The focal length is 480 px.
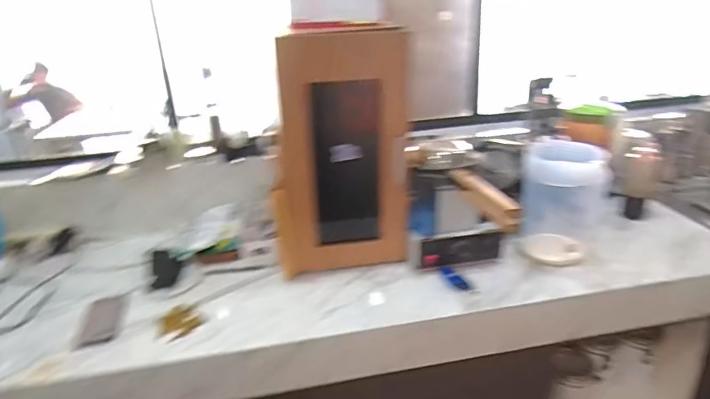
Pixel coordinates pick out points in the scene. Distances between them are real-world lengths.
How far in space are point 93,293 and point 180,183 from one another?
368 millimetres

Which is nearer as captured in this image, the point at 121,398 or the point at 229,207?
the point at 121,398

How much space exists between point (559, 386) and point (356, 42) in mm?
1060

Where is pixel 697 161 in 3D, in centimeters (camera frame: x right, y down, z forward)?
(110.5, -12.3, 154.4)

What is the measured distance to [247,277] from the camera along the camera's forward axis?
3.720ft

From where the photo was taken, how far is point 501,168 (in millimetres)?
1255

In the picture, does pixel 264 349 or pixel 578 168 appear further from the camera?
pixel 578 168

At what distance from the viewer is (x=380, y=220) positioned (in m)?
1.089

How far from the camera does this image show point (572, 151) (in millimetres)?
1065

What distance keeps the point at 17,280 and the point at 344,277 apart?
0.787 meters

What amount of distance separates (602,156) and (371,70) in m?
0.531

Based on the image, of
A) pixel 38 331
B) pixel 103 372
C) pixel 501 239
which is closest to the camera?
pixel 103 372

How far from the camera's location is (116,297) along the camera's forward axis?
1063mm

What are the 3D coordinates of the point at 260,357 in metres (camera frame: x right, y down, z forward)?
(-0.183, 0.307, 0.928)

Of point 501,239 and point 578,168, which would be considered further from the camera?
point 501,239

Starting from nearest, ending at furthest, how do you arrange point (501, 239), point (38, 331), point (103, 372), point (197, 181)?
1. point (103, 372)
2. point (38, 331)
3. point (501, 239)
4. point (197, 181)

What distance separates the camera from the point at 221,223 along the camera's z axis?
1282 millimetres

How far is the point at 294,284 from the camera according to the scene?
1080mm

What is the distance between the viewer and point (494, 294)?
1.037m

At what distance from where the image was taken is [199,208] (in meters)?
1.312

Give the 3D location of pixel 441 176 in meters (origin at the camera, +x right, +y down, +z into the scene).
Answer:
(0.200, -0.054, 1.103)

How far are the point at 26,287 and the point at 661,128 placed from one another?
1766 mm

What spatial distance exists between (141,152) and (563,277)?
44.12 inches
